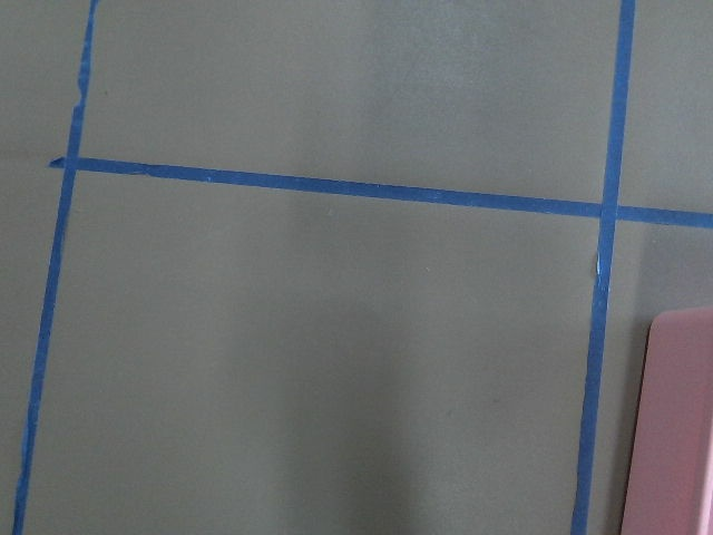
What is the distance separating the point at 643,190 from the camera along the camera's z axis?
35.5 cm

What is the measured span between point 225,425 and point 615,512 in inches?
10.80

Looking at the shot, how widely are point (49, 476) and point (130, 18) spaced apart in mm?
358

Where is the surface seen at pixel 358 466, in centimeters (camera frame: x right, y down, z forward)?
(0.0, 14.1, 36.3)

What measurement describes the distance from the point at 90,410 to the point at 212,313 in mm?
118

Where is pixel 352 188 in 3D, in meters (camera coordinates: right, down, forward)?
(-0.004, -0.056, 0.377)

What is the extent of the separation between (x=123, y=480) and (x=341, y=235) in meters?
0.242

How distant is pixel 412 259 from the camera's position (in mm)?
369

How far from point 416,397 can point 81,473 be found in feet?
0.840

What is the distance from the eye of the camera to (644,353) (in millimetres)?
348

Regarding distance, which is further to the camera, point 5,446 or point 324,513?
point 5,446

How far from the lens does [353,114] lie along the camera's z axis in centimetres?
38.1

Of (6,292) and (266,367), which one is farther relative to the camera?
(6,292)

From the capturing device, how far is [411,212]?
0.371 m

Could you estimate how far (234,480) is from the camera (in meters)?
0.370

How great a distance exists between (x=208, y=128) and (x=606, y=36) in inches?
11.69

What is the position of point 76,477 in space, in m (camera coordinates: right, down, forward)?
(-0.211, 0.159, 0.384)

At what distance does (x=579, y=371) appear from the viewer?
13.85 inches

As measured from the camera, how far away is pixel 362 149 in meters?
0.378

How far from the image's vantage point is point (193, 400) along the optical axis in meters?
0.378
